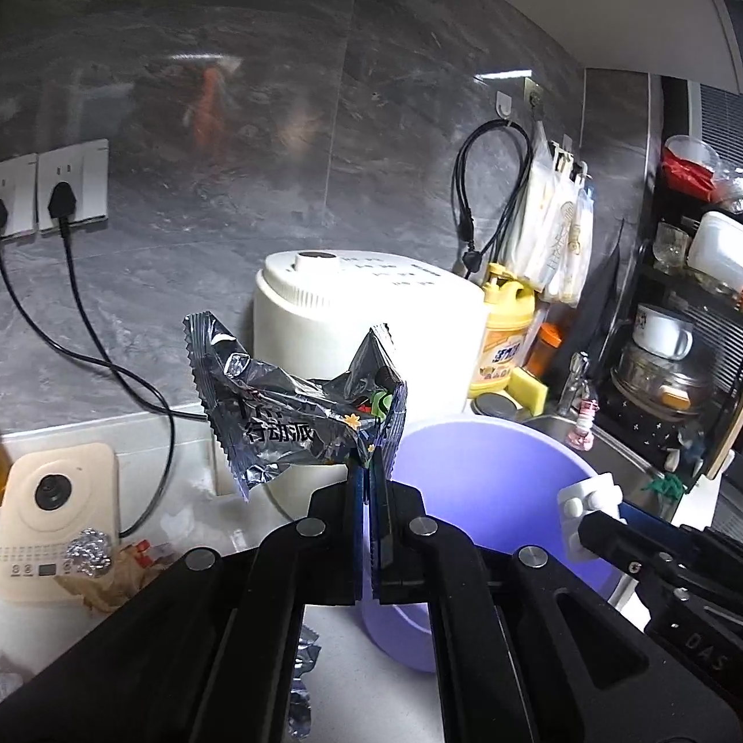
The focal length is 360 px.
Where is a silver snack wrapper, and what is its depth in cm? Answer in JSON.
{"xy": [274, 419], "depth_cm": 11.7}
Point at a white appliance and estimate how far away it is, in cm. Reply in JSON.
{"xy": [319, 302], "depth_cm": 23.9}
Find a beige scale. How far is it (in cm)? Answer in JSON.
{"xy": [79, 499], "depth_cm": 28.4}
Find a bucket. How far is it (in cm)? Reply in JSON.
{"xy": [491, 476], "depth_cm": 29.7}
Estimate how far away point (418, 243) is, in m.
0.50
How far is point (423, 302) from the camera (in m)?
0.26
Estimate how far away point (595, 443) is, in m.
0.55
